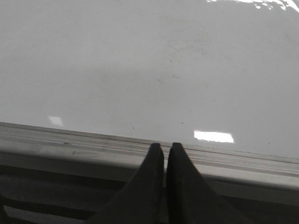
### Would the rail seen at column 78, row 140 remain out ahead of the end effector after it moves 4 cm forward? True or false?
True.

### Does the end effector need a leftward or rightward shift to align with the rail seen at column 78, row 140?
left

